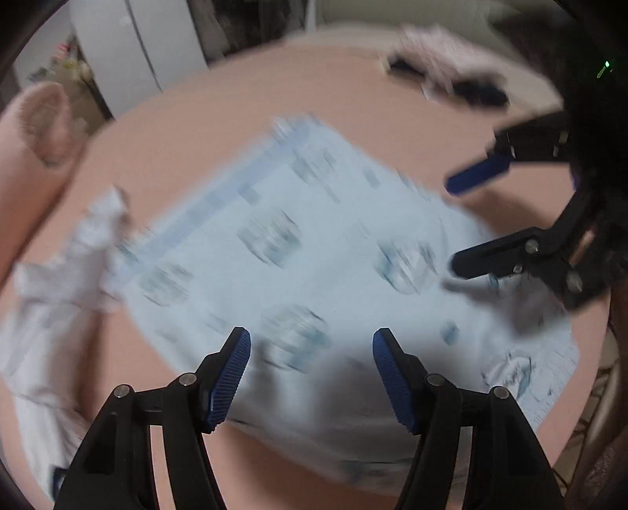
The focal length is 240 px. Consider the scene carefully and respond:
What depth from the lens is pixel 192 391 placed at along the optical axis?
6.7cm

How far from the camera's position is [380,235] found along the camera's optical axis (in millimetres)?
194

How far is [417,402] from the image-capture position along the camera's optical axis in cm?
6.6

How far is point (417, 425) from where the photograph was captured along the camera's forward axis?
5.9 centimetres

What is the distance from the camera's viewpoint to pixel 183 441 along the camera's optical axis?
0.146ft

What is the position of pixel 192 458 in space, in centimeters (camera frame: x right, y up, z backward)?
(-2.9, -4.6, -4.0)

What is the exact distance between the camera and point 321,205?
214mm

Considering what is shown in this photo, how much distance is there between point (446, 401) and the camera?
6.0cm

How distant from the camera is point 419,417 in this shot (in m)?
0.060

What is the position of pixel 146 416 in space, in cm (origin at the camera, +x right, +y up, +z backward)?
(-5.7, -5.1, -5.7)

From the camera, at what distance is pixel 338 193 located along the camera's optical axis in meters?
0.220

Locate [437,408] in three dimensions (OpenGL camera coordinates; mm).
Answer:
(39, -43, -58)
